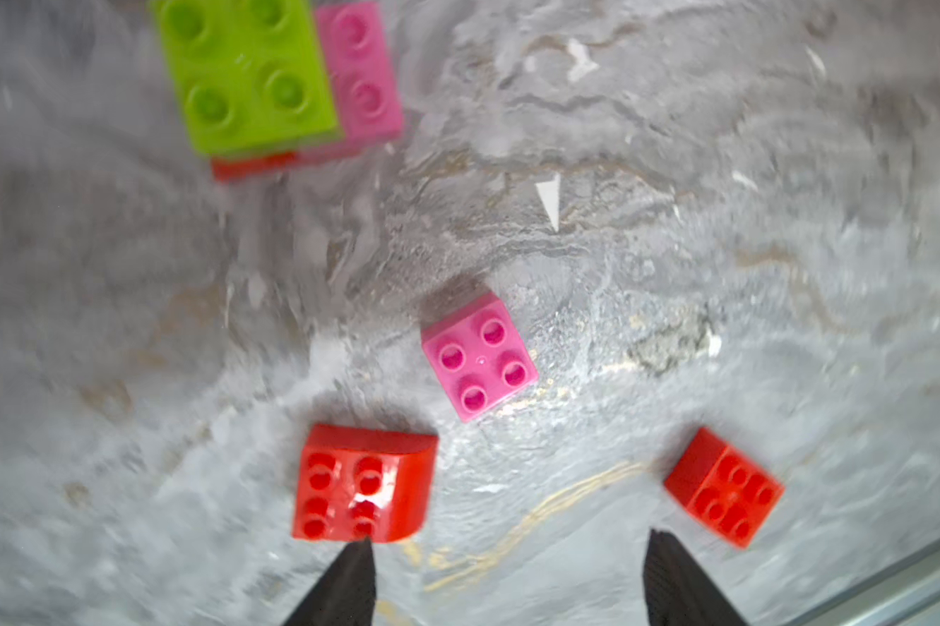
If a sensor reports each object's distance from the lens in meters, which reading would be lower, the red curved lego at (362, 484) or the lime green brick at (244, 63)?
The lime green brick
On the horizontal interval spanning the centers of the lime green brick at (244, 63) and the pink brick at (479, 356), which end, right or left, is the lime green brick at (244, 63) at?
Left
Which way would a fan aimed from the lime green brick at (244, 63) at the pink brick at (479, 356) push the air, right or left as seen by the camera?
Right
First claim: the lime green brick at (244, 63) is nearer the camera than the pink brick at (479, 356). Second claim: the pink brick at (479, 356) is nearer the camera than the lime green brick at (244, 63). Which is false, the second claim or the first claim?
The second claim
